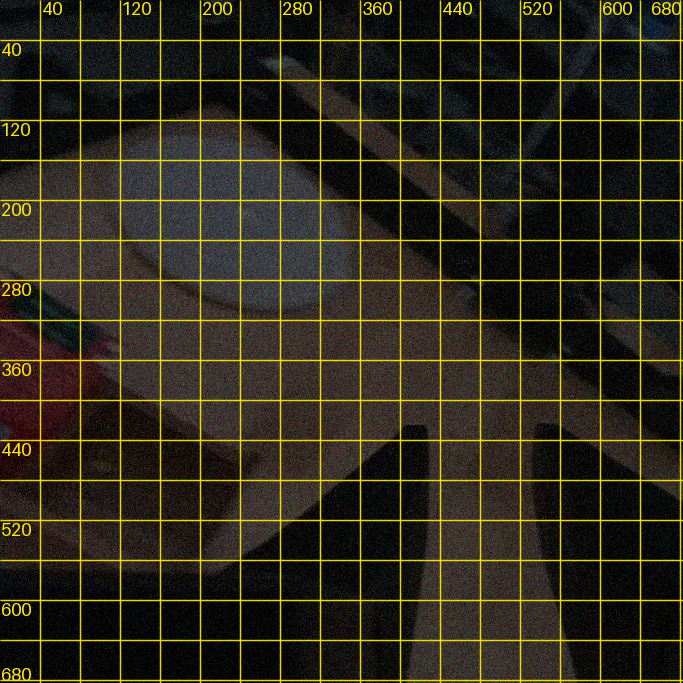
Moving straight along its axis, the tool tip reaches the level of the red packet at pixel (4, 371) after 16 centimetres.
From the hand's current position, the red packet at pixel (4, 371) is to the left.
